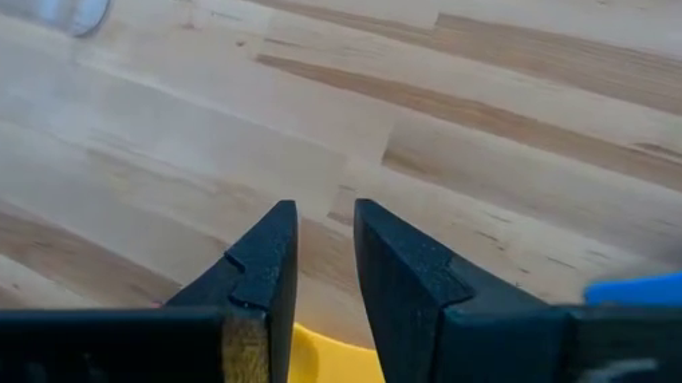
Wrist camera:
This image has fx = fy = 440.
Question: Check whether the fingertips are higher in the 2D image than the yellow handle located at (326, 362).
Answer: yep

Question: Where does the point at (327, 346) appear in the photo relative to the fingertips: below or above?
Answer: below

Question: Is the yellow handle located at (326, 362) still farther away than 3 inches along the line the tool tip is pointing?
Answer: yep

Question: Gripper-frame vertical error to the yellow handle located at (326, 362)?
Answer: down by 6.8 inches

